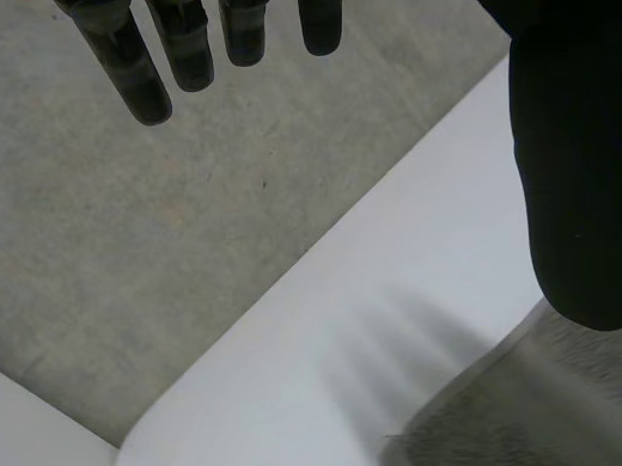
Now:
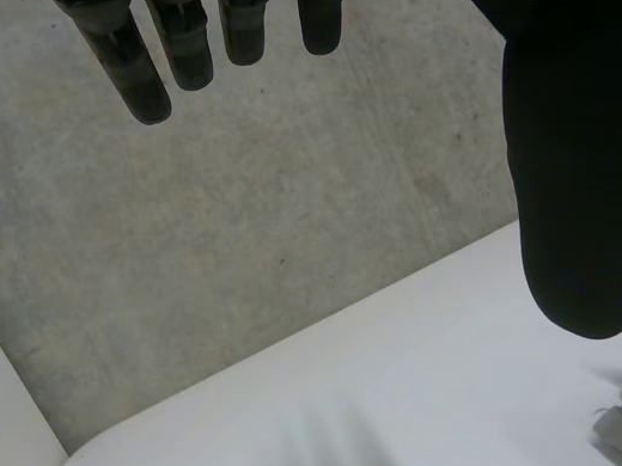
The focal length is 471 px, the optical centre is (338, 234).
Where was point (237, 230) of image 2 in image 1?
[204, 166]
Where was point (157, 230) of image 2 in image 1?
[116, 194]
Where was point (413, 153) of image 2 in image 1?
[369, 19]
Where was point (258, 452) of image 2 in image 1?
[314, 389]
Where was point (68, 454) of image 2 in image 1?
[117, 447]
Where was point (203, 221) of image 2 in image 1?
[164, 168]
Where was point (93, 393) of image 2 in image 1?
[118, 382]
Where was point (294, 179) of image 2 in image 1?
[248, 89]
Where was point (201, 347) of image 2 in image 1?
[211, 300]
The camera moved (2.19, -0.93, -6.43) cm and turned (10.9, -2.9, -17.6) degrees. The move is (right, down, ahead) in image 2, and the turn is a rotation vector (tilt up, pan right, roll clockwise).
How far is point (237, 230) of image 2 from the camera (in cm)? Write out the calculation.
Match in image 1: (204, 166)
Lens distortion: small
Without the rotation = (204, 166) rotated by (-10.9, 2.9, 17.6) degrees = (244, 222)
Parallax in y = 222 − 230 = -8 px, too small to triangulate
Estimated depth ≈ 63.2 cm
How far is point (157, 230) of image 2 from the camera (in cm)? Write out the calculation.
Match in image 1: (116, 194)
Lens distortion: small
Without the rotation = (116, 194) rotated by (-10.9, 2.9, 17.6) degrees = (155, 223)
Parallax in y = 223 − 230 = -7 px, too small to triangulate
Estimated depth ≈ 61.1 cm
